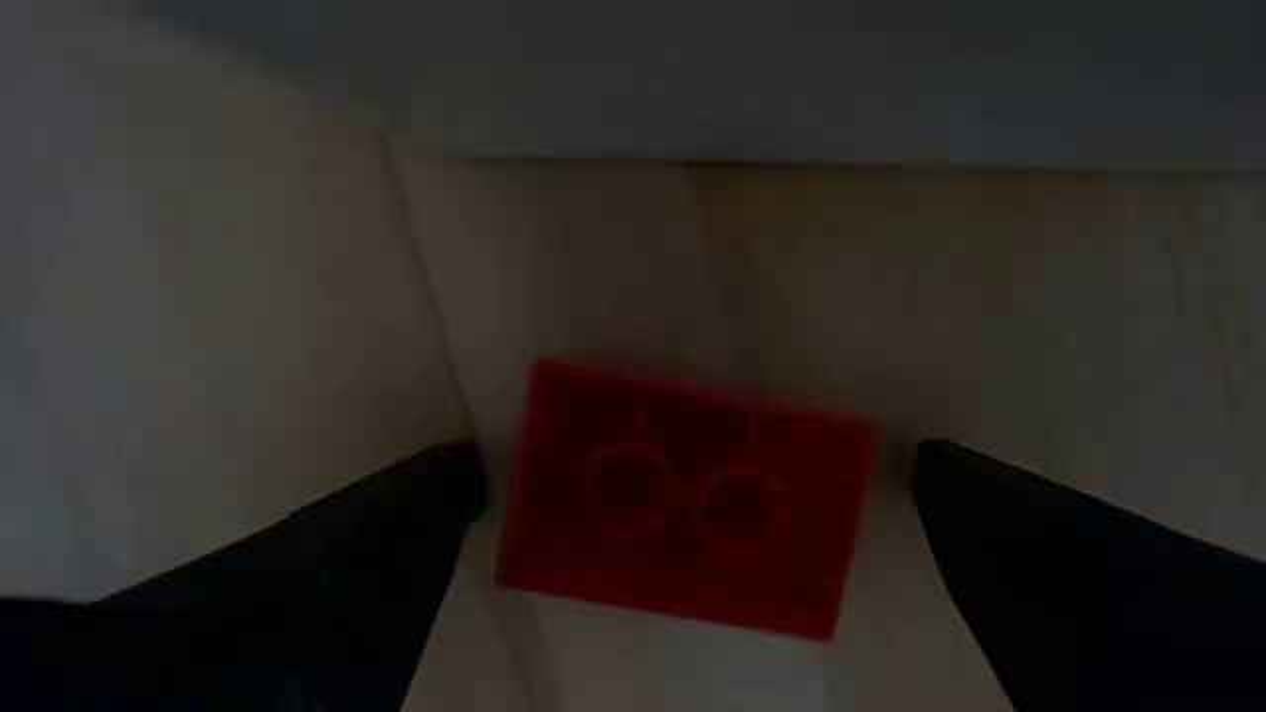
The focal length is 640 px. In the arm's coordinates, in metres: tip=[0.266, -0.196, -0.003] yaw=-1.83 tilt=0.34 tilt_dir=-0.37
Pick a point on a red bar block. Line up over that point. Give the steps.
Red bar block: pixel (693, 485)
Going straight down, the gripper lands at: (696, 474)
Gap right in the image ≈ -0.003 m
Gap up in the image ≈ 0.002 m
Image right, in the arm's axes = (cos(yaw), sin(yaw)) = (cos(-1.83), sin(-1.83)) = (-0.256, -0.967)
Image up, in the arm's axes = (-sin(yaw), cos(yaw)) = (0.967, -0.256)
Move = gap right · image right + gap up · image up = -0.003 · (-0.256, -0.967) + 0.002 · (0.967, -0.256) = (0.003, 0.002) m
New position = tip + move = (0.266, -0.196) + (0.003, 0.002) = (0.269, -0.194) m
Length of the move = √(0.003² + 0.002²) = 0.004 m
Lined up before moving (within 0.02 m)? 0.004 < 0.02, so yes
